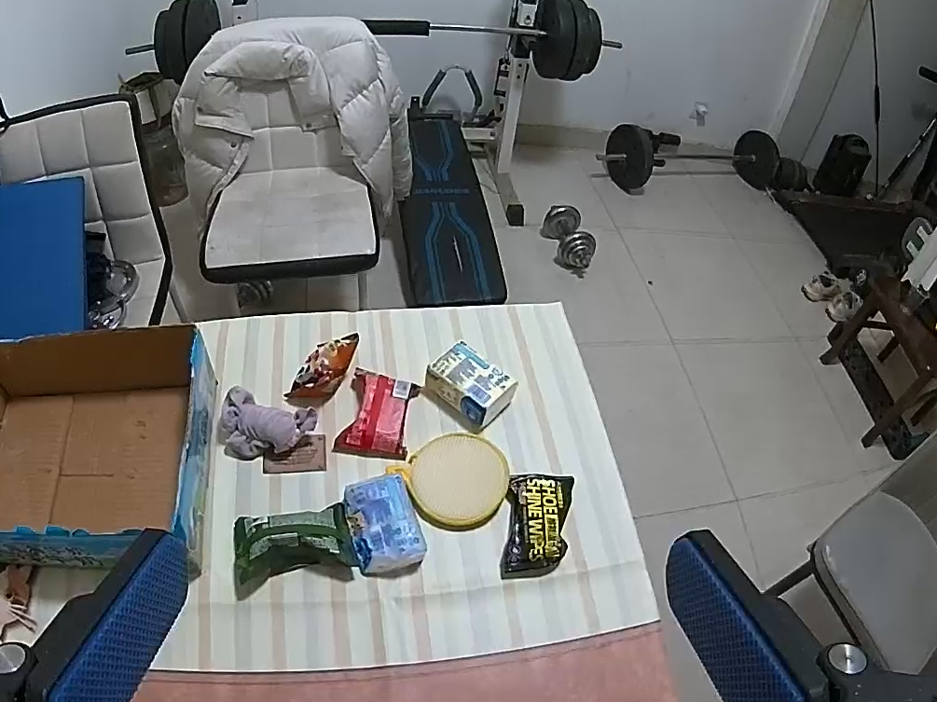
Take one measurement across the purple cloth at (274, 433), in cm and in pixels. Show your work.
Real span ≈ 10.2 cm
Edges: (219, 416), (306, 444)
Span in the image = √((306 - 219)² + (444 - 416)²) = 91 px
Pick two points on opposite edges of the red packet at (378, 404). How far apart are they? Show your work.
Real span ≈ 9.5 cm
Edges: (368, 456), (384, 375)
Span in the image = √((384 - 368)² + (456 - 375)²) = 83 px
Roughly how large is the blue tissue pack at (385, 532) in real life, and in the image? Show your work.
Real span ≈ 9.8 cm
Edges: (371, 478), (396, 573)
Span in the image = √((396 - 371)² + (573 - 478)²) = 98 px
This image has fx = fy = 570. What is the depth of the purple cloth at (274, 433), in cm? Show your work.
Depth = focal length × real span / span in the image = 570 × 10.2 / 91 = 63.9 cm
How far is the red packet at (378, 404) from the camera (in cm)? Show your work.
Depth = focal length × real span / span in the image = 570 × 9.5 / 83 = 65.2 cm
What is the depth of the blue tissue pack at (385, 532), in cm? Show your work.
Depth = focal length × real span / span in the image = 570 × 9.8 / 98 = 57.0 cm
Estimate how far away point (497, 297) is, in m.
1.623
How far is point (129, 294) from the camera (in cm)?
112.5
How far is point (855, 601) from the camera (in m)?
0.788
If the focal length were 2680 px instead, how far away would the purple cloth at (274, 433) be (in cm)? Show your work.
Depth = focal length × real span / span in the image = 2680 × 10.2 / 91 = 300.4 cm
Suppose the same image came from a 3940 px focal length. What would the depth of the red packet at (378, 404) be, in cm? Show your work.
Depth = focal length × real span / span in the image = 3940 × 9.5 / 83 = 451.0 cm
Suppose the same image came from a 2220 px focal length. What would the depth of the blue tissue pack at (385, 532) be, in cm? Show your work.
Depth = focal length × real span / span in the image = 2220 × 9.8 / 98 = 222.0 cm
